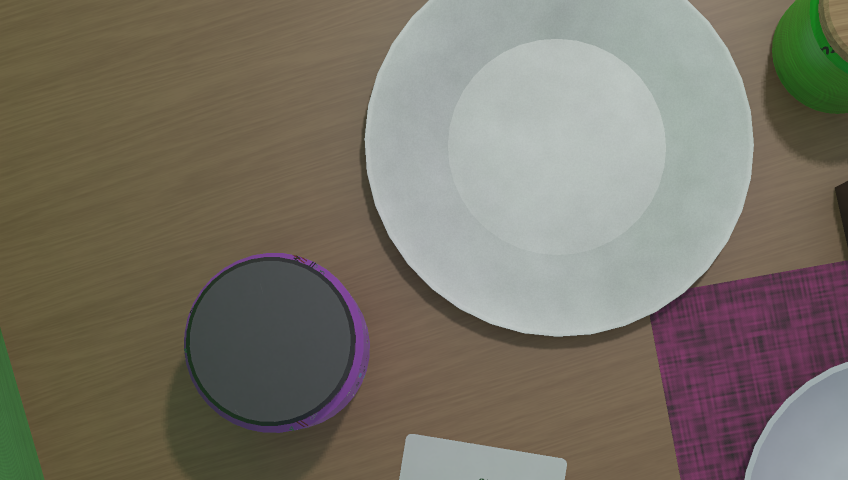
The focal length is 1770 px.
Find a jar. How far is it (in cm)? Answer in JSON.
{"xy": [276, 343], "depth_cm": 82.1}
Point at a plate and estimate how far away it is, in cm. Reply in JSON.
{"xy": [559, 156], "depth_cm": 94.4}
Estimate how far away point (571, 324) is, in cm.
92.1
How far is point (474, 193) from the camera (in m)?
0.942
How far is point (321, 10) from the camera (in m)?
0.955
